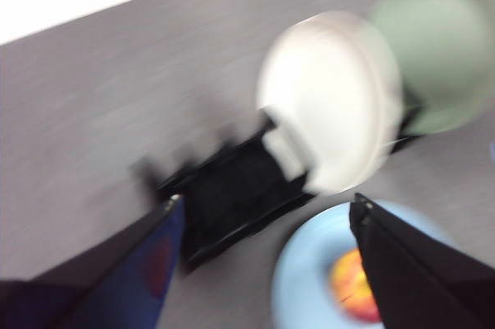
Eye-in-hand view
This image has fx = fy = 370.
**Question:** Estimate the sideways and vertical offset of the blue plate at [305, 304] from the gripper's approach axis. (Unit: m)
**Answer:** right: 0.040, down: 0.244

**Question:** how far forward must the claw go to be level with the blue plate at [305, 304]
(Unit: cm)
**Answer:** 19.9

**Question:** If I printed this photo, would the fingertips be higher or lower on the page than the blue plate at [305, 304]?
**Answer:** higher

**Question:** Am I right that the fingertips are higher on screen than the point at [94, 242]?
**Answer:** yes

